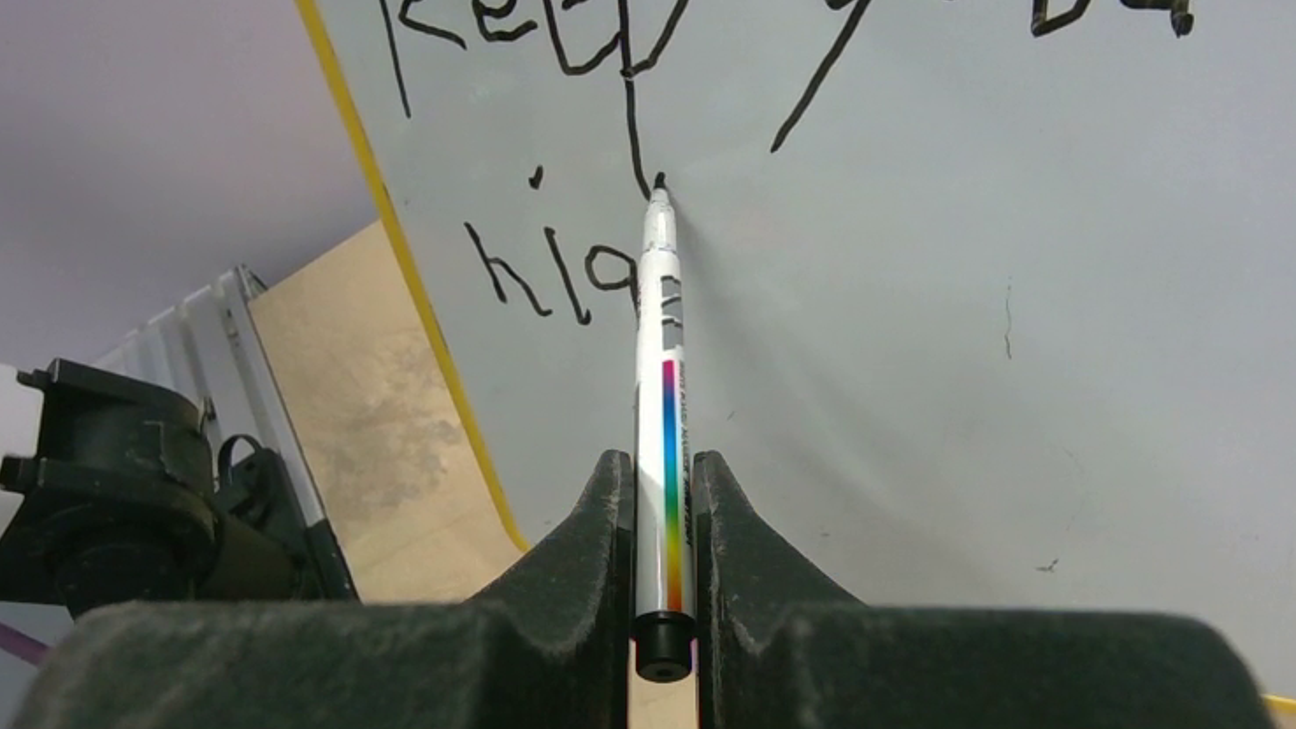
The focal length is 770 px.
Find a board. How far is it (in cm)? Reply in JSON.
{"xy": [1035, 166], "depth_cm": 18.0}
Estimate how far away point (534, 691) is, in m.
0.046
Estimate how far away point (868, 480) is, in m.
0.249
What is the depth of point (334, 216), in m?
0.594
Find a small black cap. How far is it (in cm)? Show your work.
Position in the image: (662, 629)
Edge pixels: (662, 612), (662, 682)
Span in pixels = 682 - 612 = 70 px
Real span ~ 1.0 cm
Depth = focal length * real span / span in pixels = 770 * 1.0 / 70 = 11.0 cm
